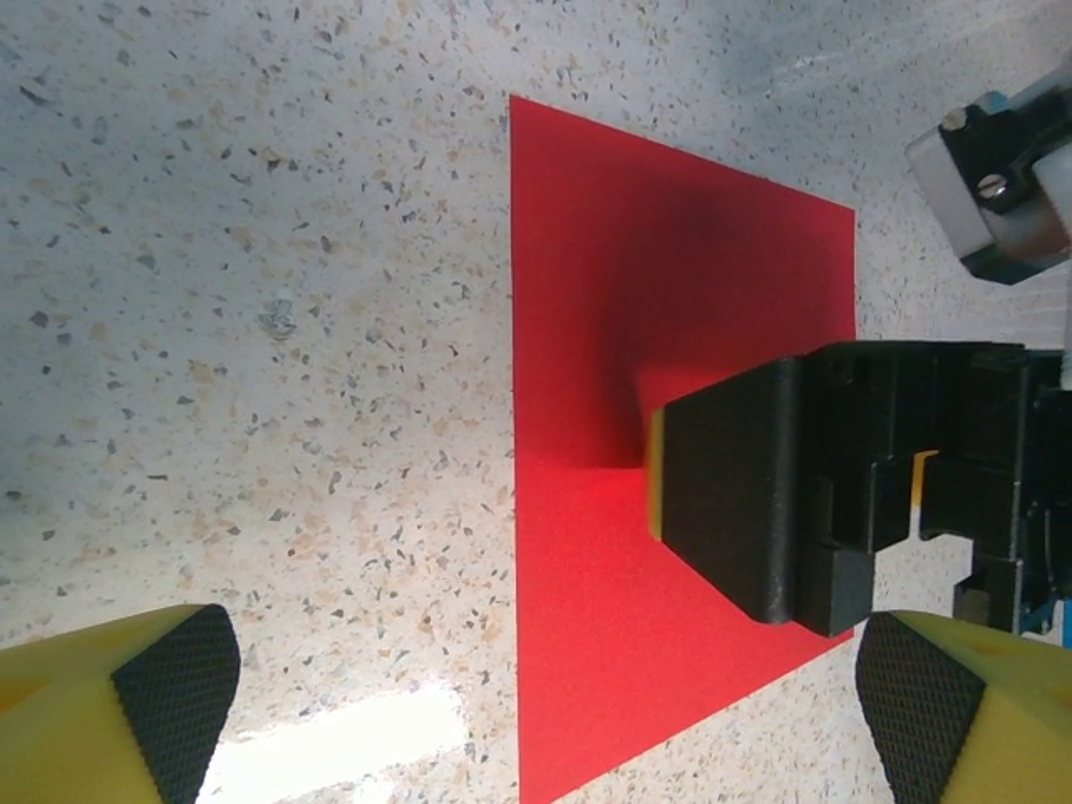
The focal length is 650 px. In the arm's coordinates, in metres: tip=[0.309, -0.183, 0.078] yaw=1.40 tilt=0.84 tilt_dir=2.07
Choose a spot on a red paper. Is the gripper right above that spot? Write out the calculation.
Red paper: at (672, 272)
Going straight down, the gripper lands at: (344, 557)
Error right in the picture: about 0.112 m
Error up in the picture: about 0.078 m
Picture right, in the arm's axes = (cos(yaw), sin(yaw)) = (cos(1.40), sin(1.40)) = (0.170, 0.985)
Picture up, in the arm's axes = (-sin(yaw), cos(yaw)) = (-0.985, 0.170)
Move = error right * picture right + error up * picture up = 0.112 * (0.170, 0.985) + 0.078 * (-0.985, 0.170) = (-0.058, 0.124) m
New position = tip + move = (0.309, -0.183) + (-0.058, 0.124) = (0.251, -0.059) m
Distance to move = sqrt((-0.058)^2 + 0.124^2) = 0.137 m
Lined up (within 0.02 m)? 0.137 >= 0.02, so no
